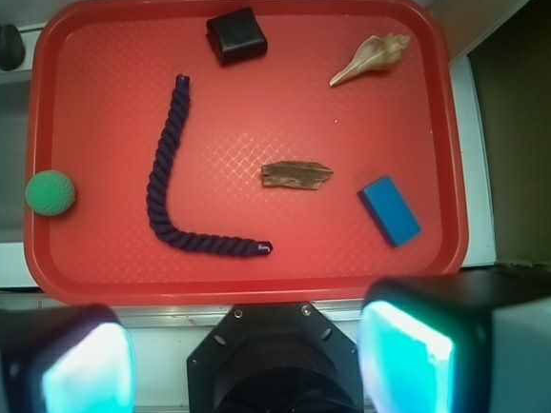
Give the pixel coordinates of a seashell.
(370, 59)
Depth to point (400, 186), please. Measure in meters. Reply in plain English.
I'd estimate 0.293 m.
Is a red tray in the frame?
yes
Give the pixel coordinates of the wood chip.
(295, 176)
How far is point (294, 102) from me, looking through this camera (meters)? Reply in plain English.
I'd say 0.292 m.
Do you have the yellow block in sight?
no
